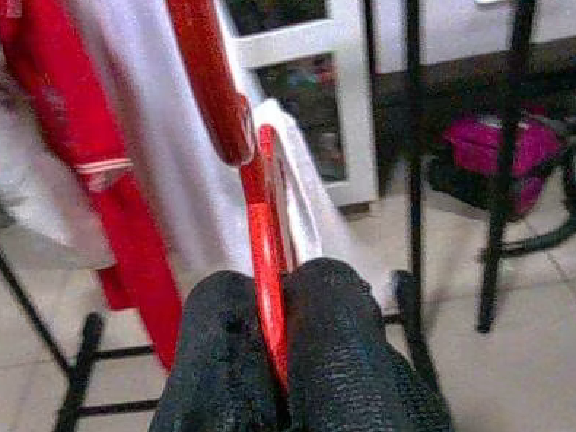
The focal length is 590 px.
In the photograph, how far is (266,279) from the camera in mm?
80

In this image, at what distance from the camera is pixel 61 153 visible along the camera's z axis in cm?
73.0

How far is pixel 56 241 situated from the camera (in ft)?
2.445

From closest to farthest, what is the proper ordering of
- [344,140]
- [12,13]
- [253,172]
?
[253,172] → [12,13] → [344,140]

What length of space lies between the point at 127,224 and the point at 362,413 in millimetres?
717

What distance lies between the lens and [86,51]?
0.602 metres

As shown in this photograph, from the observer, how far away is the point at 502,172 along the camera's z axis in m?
0.881

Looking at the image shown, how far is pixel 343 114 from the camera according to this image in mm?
1244

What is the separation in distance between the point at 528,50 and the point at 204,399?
32.57 inches

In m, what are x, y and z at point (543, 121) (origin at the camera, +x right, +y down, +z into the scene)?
(0.537, -0.195, 1.310)

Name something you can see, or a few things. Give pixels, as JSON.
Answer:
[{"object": "red hanger", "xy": [264, 202]}]

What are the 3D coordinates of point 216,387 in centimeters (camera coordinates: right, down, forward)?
(-0.8, 1.9, 6.4)

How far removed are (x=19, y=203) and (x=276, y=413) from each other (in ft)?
2.320

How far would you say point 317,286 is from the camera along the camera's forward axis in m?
0.082

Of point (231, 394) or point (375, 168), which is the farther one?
point (375, 168)

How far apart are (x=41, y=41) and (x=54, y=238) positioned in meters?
0.247

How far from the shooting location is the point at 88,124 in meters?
0.616

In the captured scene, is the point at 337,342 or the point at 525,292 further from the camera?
the point at 525,292
